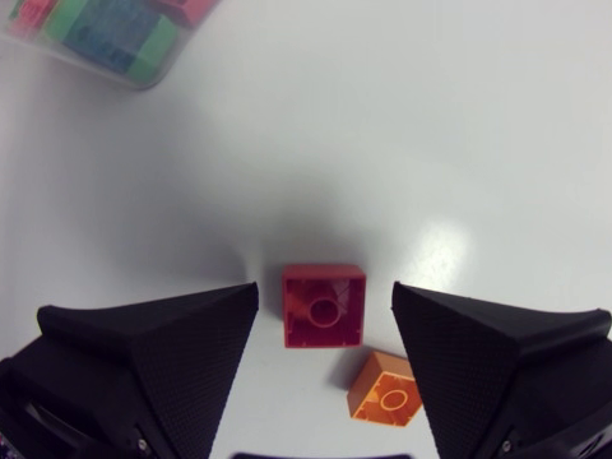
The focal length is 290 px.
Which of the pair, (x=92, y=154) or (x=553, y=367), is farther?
(x=92, y=154)

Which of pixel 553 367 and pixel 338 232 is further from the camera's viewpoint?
pixel 338 232

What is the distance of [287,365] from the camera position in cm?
13.7

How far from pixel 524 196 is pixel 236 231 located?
153mm

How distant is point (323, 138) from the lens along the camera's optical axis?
0.124 meters

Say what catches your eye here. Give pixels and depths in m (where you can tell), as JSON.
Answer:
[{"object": "clear plastic container", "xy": [84, 46]}, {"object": "white tabletop", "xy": [444, 152], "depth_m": 0.124}, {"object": "small red square brick", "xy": [323, 313], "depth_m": 0.113}, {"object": "small orange brick", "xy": [386, 385], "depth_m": 0.119}]

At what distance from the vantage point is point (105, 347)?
4.4 cm

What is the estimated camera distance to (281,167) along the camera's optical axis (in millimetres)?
126

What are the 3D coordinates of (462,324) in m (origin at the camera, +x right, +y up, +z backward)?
(0.037, -0.024, -0.061)

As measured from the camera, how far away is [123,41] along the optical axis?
0.080 metres

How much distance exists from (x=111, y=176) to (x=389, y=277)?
15.1cm

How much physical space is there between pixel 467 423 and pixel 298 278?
8.2 cm

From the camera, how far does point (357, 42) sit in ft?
0.390

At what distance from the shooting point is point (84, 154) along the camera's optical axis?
126mm

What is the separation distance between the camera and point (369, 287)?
0.132 m

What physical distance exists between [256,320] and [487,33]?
20.4 centimetres

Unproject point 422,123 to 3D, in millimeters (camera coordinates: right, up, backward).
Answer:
(55, 50, -123)
